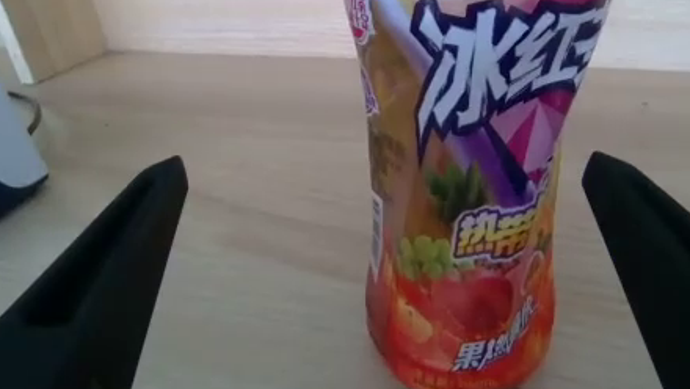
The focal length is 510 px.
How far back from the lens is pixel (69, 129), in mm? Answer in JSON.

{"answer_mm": 407}

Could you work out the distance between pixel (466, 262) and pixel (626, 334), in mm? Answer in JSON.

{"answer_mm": 94}

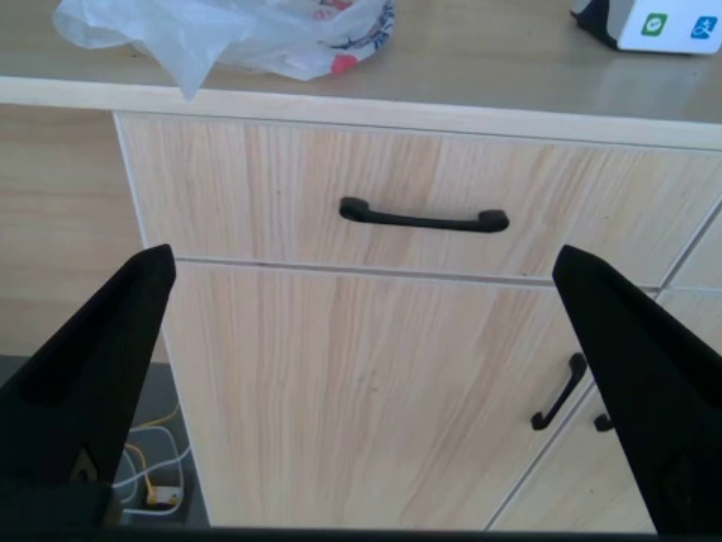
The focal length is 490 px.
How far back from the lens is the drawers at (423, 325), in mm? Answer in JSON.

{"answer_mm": 457}

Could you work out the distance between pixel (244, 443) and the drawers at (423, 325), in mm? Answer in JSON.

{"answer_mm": 303}

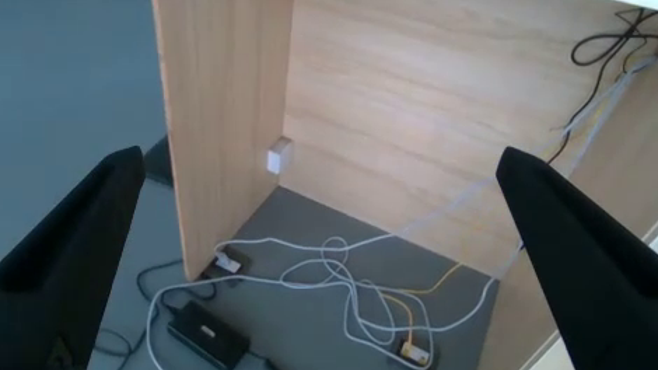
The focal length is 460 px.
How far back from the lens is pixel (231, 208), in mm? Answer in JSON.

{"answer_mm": 1251}

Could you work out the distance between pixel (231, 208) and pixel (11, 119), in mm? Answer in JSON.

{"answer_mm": 1043}

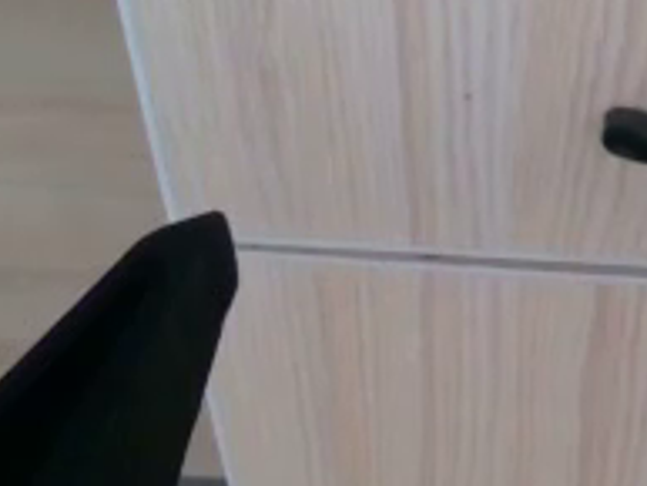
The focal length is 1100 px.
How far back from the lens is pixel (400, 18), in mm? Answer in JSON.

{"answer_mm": 368}

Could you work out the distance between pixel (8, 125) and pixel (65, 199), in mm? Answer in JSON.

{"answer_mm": 84}

